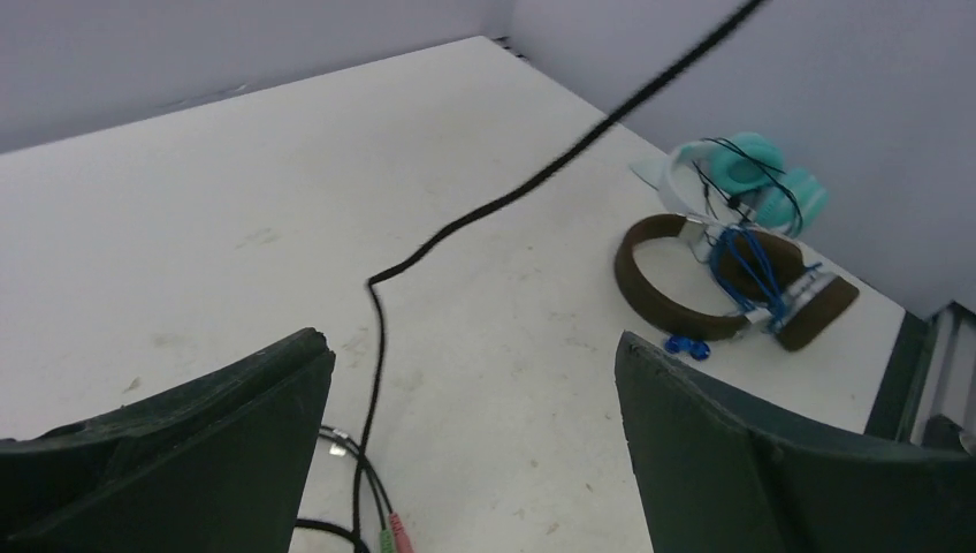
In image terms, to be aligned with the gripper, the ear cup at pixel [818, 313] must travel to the left.
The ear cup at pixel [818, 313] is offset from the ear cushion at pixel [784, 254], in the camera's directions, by 18 millimeters to the right, 56 millimeters down and 24 millimeters back.
